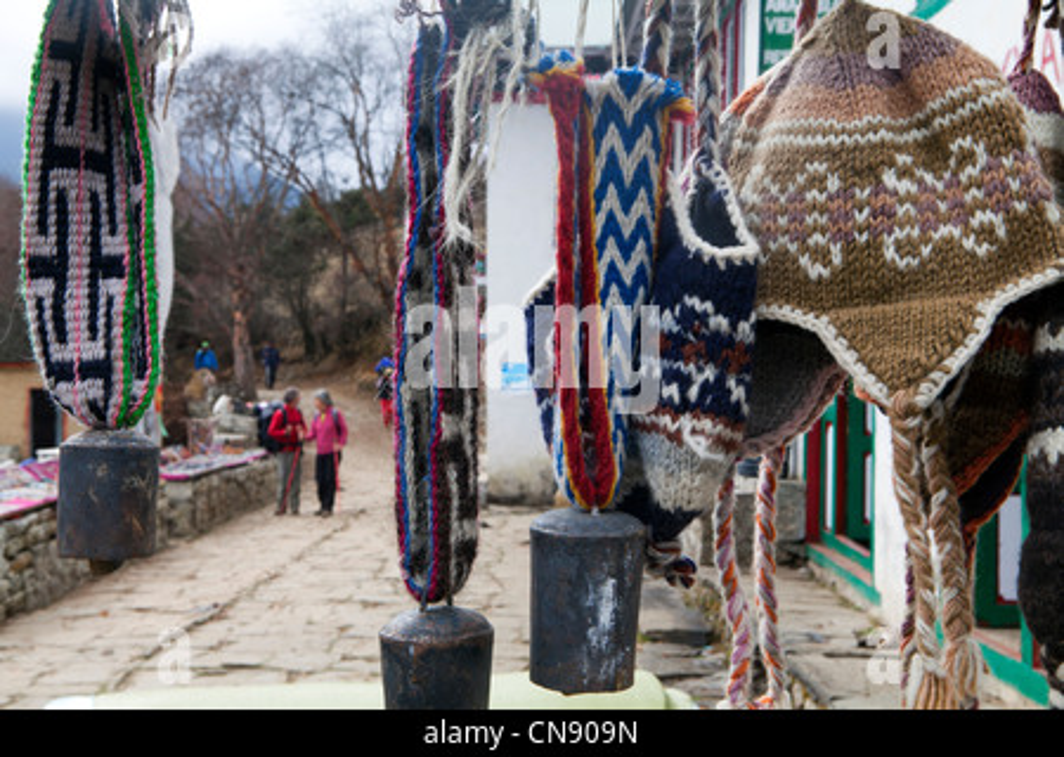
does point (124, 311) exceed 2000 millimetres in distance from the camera No
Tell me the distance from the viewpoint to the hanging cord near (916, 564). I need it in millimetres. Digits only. 1042
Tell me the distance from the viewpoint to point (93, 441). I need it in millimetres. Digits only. 1081
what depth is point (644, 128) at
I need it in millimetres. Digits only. 1017
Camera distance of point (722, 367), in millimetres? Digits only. 1029
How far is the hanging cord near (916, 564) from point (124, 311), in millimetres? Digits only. 629
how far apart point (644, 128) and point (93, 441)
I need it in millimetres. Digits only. 476
